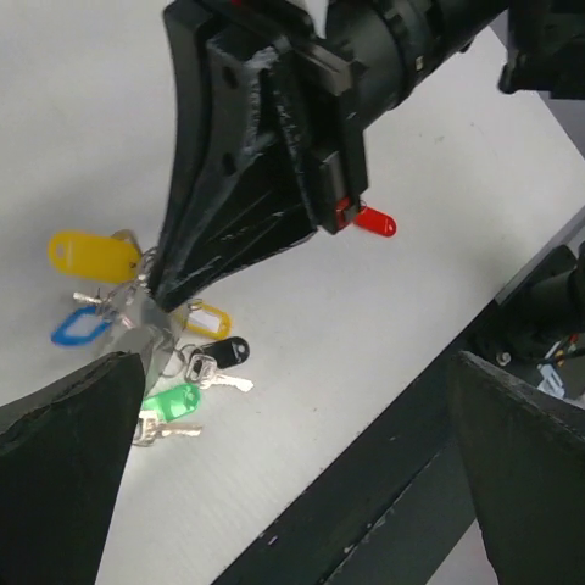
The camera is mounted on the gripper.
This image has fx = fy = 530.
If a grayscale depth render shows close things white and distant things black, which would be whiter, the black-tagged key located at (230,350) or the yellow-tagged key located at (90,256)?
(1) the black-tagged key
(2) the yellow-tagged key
(2) the yellow-tagged key

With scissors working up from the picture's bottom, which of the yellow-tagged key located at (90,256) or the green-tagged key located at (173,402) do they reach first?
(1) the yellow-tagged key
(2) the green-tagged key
(2) the green-tagged key

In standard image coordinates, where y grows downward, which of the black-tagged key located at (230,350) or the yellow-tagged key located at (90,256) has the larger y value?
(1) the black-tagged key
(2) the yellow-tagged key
(1) the black-tagged key

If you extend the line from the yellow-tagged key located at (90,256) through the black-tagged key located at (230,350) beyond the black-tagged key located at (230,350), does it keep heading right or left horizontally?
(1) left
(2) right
(2) right

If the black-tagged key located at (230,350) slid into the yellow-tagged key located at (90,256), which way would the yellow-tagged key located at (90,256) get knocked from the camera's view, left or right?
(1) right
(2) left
(2) left

